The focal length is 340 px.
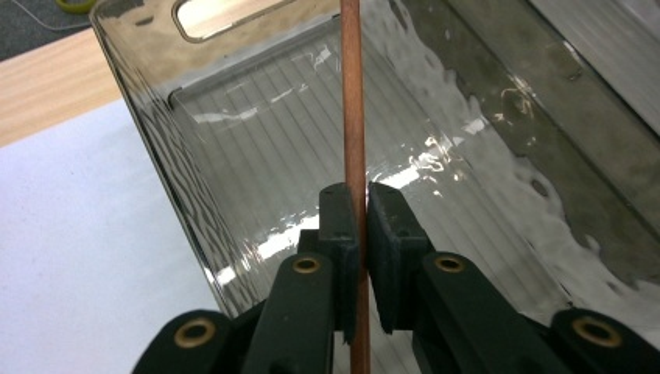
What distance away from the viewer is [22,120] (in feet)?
0.797

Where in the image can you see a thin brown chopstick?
(354, 117)

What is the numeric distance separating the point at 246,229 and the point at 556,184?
0.539ft

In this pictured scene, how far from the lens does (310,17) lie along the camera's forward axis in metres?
0.245

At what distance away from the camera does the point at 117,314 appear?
0.614 feet

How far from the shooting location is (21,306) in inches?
7.42

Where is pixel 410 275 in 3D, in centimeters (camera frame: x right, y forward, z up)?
(1.7, 7.3, -1.9)

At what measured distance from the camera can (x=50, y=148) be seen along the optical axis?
0.219 metres

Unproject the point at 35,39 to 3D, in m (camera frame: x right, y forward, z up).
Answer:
(-0.975, 1.110, 0.488)

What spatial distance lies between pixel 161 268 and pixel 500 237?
0.657 ft

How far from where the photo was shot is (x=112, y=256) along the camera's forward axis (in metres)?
0.198

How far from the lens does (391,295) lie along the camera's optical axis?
0.076m

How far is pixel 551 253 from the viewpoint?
0.184m

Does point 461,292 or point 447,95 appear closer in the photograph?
point 461,292

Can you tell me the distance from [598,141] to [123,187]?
10.43 inches

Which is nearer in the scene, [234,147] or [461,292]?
[461,292]

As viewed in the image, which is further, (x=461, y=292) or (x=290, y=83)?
(x=290, y=83)

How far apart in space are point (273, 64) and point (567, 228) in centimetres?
20.4
